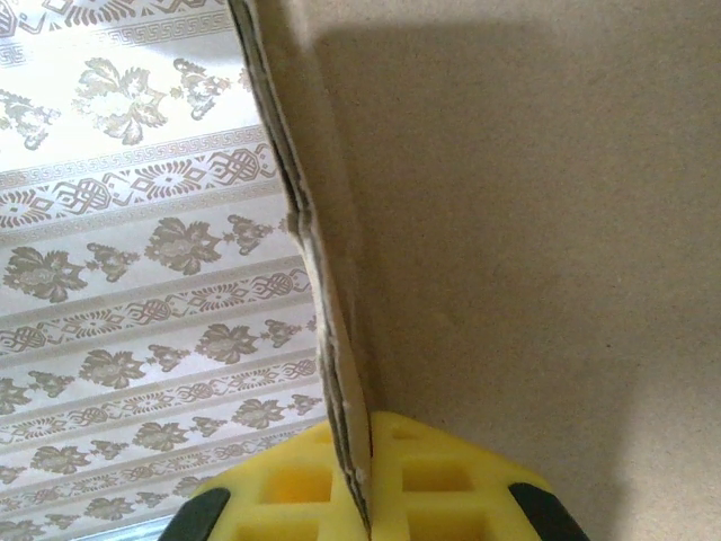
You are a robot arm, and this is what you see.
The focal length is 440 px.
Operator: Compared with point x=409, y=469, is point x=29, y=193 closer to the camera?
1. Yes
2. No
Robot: 2
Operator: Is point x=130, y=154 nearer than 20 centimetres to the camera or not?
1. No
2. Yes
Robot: 1
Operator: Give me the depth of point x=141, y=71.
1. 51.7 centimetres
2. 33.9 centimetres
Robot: 2
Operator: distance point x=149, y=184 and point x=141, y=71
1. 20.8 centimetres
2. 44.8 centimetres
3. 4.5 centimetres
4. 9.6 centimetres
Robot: 4
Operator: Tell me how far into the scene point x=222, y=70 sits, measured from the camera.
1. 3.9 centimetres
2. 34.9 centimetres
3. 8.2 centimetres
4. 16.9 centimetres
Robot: 2
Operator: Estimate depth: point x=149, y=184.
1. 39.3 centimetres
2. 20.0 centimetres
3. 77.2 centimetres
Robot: 1
